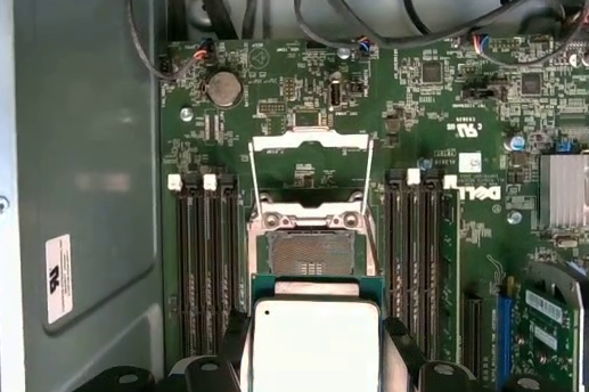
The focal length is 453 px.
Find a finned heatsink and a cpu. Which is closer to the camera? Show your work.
Finned heatsink: pixel (581, 190), depth ~ 25.6 cm
Cpu: pixel (316, 361), depth ~ 14.7 cm
Compare the depths: 14.7 < 25.6
Answer: cpu
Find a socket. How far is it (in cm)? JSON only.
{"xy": [311, 253], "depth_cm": 26.8}
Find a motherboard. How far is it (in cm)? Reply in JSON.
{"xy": [465, 124], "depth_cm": 26.8}
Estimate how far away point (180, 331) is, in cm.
27.5
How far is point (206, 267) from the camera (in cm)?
27.6
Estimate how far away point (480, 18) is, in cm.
25.3
